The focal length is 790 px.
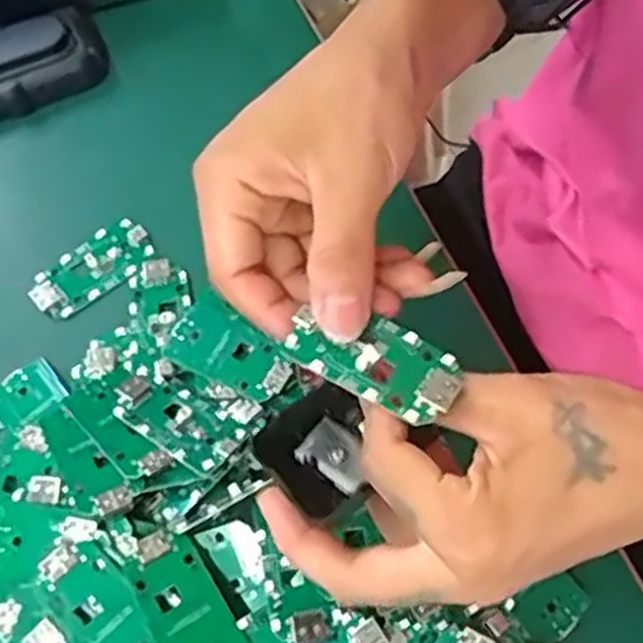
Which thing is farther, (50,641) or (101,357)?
(101,357)

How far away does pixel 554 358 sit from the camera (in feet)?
1.63

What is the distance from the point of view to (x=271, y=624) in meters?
0.33

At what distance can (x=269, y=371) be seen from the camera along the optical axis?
1.233ft

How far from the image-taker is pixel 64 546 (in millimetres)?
343

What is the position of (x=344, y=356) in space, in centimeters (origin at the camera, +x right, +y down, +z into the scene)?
(0.8, 1.2, 28.1)

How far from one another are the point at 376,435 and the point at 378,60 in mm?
135

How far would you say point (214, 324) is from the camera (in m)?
0.40

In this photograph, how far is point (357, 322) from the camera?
28.1cm

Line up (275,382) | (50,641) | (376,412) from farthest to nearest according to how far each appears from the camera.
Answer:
(275,382), (50,641), (376,412)

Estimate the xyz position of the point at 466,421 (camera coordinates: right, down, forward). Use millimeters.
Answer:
(49, 34, 268)

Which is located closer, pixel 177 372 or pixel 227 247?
pixel 227 247

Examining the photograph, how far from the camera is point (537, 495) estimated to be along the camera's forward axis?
0.24 metres

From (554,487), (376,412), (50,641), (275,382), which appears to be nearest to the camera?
(554,487)

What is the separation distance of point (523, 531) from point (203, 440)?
166 mm

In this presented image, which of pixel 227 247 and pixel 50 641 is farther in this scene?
pixel 50 641

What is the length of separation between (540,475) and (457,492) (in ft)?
0.09

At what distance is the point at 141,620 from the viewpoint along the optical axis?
13.04 inches

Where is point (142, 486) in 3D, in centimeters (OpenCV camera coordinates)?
(-7.6, 7.1, 35.2)

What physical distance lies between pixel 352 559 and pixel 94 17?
0.36m

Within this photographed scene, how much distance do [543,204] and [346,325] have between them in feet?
0.89

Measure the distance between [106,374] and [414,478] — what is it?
19.1cm

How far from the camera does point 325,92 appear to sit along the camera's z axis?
0.28 metres
